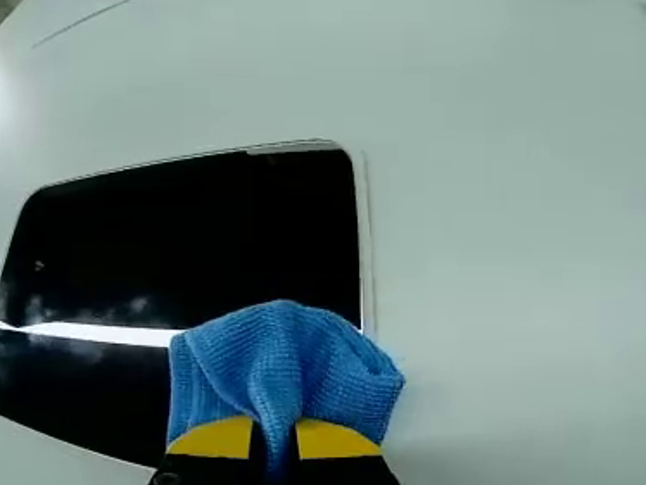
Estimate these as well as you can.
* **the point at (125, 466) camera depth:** 121 millimeters.
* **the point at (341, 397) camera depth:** 103 millimeters.
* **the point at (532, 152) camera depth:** 169 millimeters.
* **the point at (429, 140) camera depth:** 177 millimeters.
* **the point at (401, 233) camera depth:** 156 millimeters.
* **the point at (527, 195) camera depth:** 159 millimeters.
